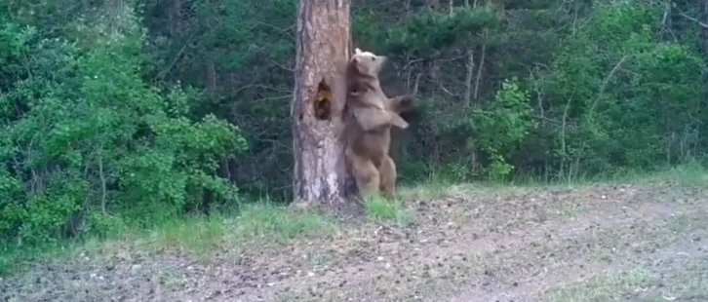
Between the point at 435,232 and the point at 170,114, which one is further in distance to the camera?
the point at 170,114

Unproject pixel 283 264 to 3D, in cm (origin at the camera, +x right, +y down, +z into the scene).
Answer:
(-61, 98, 1058)

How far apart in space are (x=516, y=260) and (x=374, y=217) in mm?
2240

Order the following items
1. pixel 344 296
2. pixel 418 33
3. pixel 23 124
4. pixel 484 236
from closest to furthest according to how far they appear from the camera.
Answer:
1. pixel 344 296
2. pixel 484 236
3. pixel 23 124
4. pixel 418 33

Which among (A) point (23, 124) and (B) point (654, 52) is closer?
(A) point (23, 124)

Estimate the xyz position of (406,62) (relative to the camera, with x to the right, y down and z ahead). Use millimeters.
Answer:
(918, -1553, 21547)

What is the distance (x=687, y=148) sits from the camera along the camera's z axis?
22234mm

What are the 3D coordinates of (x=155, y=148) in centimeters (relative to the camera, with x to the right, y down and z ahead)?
(-284, -3, 1752)

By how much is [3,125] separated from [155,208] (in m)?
2.36

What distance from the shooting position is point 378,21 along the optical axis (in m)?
21.5

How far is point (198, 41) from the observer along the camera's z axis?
2338 centimetres

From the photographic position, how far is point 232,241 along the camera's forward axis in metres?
11.5

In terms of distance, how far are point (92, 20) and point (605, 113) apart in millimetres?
9631

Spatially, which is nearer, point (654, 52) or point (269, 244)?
point (269, 244)

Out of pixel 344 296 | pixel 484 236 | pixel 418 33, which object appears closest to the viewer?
pixel 344 296

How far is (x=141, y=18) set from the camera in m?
20.7

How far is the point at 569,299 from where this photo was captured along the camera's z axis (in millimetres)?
8469

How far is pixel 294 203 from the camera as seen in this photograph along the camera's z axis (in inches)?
511

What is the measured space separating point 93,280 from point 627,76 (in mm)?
14077

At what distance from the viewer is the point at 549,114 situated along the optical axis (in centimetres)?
2284

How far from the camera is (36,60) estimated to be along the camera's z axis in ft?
56.3

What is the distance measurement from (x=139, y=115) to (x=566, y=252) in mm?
8972

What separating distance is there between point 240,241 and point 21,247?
16.0 feet
